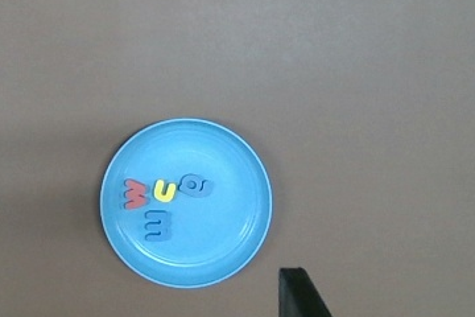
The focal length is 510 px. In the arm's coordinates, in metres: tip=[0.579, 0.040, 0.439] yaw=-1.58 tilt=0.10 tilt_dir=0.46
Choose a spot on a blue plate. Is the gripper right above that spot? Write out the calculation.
Blue plate: at (185, 201)
Where the gripper would land: (167, 130)
Error right in the image ~ 0.020 m
Error up in the image ~ -0.085 m
Image right, in the arm's axes = (cos(yaw), sin(yaw)) = (cos(-1.58), sin(-1.58)) = (-0.009, -1.000)
Image up, in the arm's axes = (-sin(yaw), cos(yaw)) = (1.000, -0.009)
Move = error right * image right + error up * image up = 0.020 * (-0.009, -1.000) + (-0.085) * (1.000, -0.009) = (-0.085, -0.019) m
Goal = tip + move = (0.579, 0.040) + (-0.085, -0.019) = (0.494, 0.021) m
Distance to move = sqrt((-0.085)**2 + (-0.019)**2) = 0.087 m
Lined up (within 0.02 m)? 0.087 >= 0.02, so no
